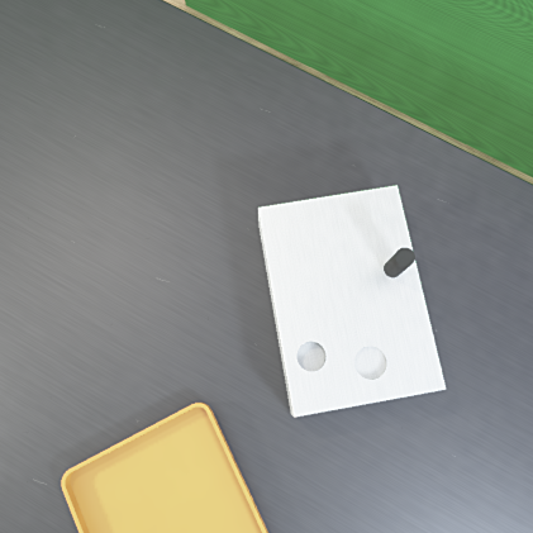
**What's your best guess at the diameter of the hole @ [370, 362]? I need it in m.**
0.02

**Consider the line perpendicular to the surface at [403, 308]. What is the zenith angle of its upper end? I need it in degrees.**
0

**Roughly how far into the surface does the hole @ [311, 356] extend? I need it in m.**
0.01

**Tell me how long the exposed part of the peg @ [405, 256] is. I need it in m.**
0.04

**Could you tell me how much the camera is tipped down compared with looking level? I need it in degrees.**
79

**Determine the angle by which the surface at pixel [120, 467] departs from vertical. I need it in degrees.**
90

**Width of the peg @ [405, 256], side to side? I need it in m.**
0.01

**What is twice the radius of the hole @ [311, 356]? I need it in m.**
0.02

